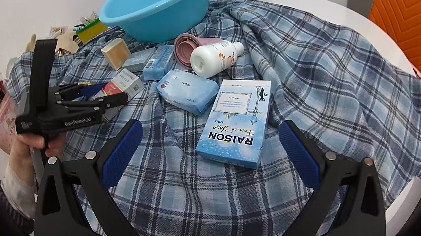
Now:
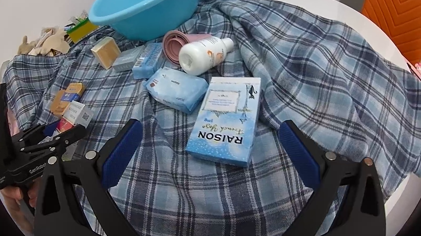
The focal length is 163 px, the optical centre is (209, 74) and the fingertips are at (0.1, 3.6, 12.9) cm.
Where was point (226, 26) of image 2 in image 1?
[236, 31]
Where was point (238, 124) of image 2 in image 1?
[248, 126]
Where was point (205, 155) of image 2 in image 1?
[215, 155]
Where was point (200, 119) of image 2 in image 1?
[211, 120]
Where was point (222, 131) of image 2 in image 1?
[232, 132]
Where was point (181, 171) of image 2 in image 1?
[190, 171]
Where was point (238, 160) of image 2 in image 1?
[247, 161]
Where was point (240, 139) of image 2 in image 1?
[251, 140]
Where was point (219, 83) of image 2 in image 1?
[230, 86]
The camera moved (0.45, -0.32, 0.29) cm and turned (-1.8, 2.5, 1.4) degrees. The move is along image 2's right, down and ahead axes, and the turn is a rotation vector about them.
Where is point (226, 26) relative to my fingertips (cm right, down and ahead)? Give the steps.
Same point in image 1: (236, 31)
Lens distortion: small
Corrected for the turn = (236, 31) rotated by (1.8, -2.5, -1.4) degrees = (228, 25)
Parallax in x = 228 - 226 = 2 px, too small to triangulate
Depth: about 28.5 cm
Right of the camera: about 3.0 cm
Down from the camera: about -8.6 cm
Offset = (right, down, depth) - fingertips = (3.0, -8.6, 28.5) - (0.1, 3.6, 12.9) = (2.9, -12.2, 15.6) cm
Would closing now pinch that exact spot? no
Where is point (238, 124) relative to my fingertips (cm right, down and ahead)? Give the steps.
Same point in image 1: (248, 126)
Lens distortion: small
Corrected for the turn = (248, 126) rotated by (1.8, -2.5, -1.4) degrees = (241, 119)
Parallax in y = 119 - 124 = -5 px, too small to triangulate
Depth: about 13.4 cm
Right of the camera: about 2.5 cm
Down from the camera: about 4.4 cm
Offset = (right, down, depth) - fingertips = (2.5, 4.4, 13.4) - (0.1, 3.6, 12.9) = (2.4, 0.8, 0.5) cm
Would closing now pinch that exact spot? maybe
